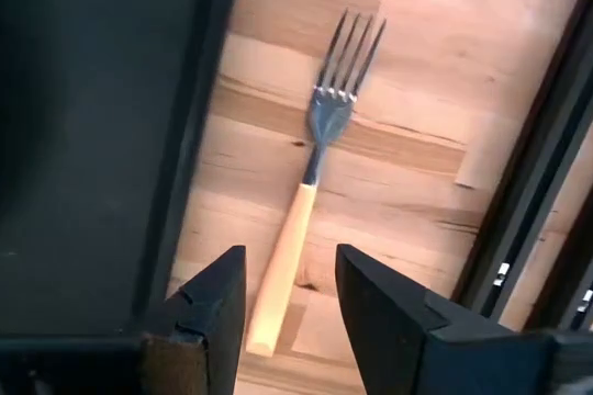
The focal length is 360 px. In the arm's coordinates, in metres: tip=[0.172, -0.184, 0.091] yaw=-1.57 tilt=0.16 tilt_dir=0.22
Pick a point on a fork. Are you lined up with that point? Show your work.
Fork: at (340, 76)
Spot straight below the gripper: (284, 193)
Error right in the picture ~ 0.031 m
Error up in the picture ~ 0.066 m
Picture right, in the arm's axes = (cos(yaw), sin(yaw)) = (cos(-1.57), sin(-1.57)) = (0.001, -1.000)
Picture up, in the arm's axes = (-sin(yaw), cos(yaw)) = (1.000, 0.001)
Move = error right * picture right + error up * picture up = 0.031 * (0.001, -1.000) + 0.066 * (1.000, 0.001) = (0.066, -0.031) m
New position = tip + move = (0.172, -0.184) + (0.066, -0.031) = (0.238, -0.215) m
Distance to move = sqrt(0.066**2 + (-0.031)**2) = 0.073 m
Lined up (within 0.02 m)? 0.073 >= 0.02, so no
